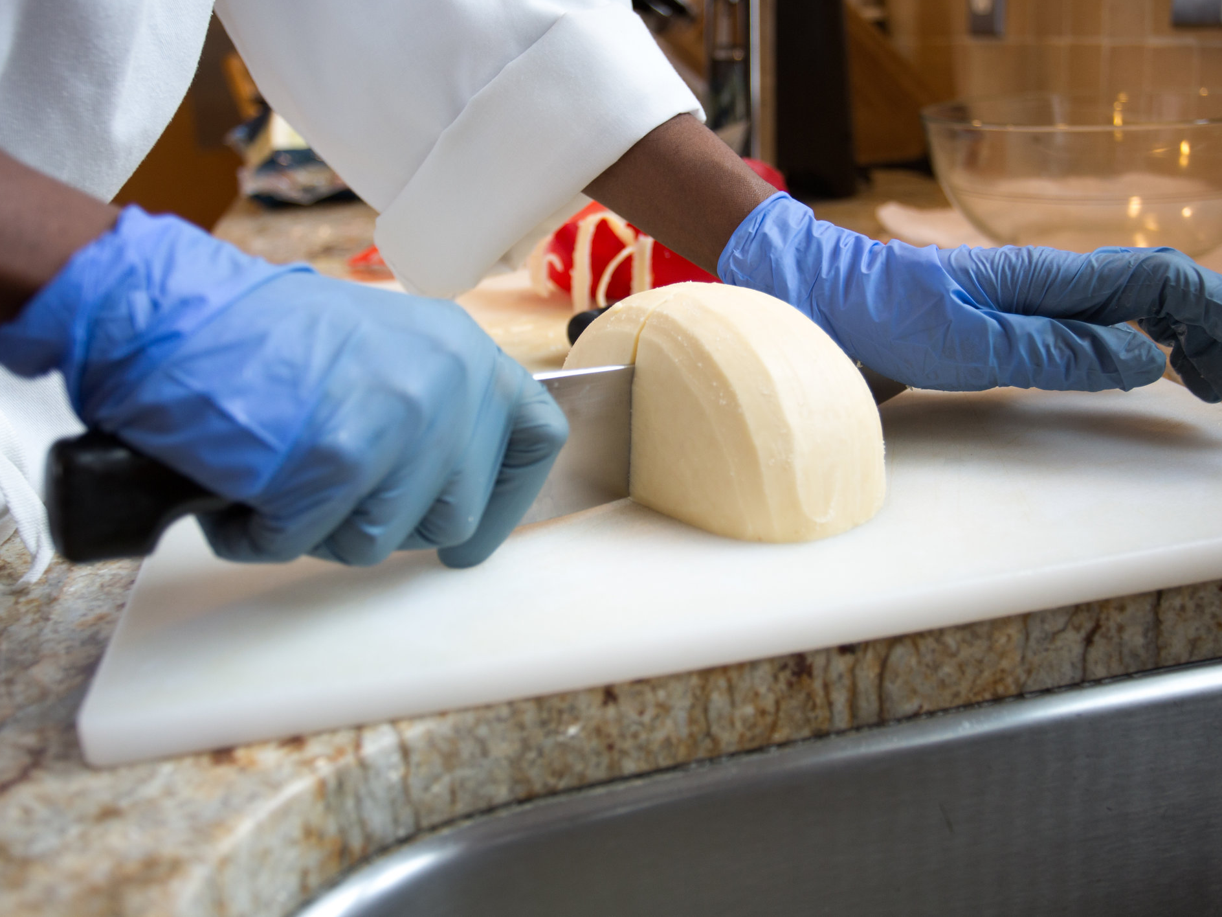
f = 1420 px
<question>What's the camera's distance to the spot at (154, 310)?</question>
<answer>Roughly 42.4 cm</answer>
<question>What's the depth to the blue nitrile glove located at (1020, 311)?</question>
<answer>Roughly 58.6 cm</answer>
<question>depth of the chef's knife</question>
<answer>Roughly 42.0 cm</answer>
